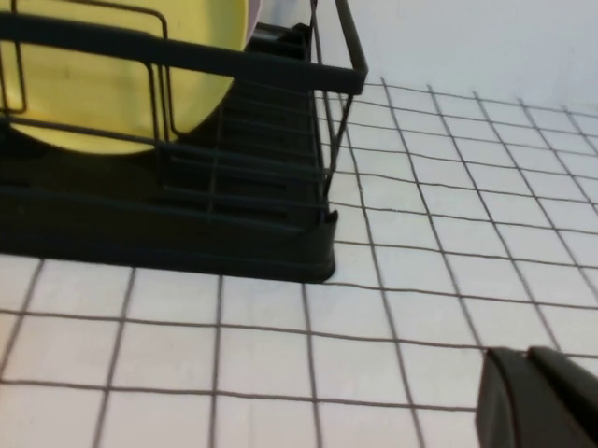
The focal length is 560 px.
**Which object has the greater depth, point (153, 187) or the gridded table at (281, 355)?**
point (153, 187)

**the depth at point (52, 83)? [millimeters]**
368

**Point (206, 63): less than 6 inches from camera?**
No.

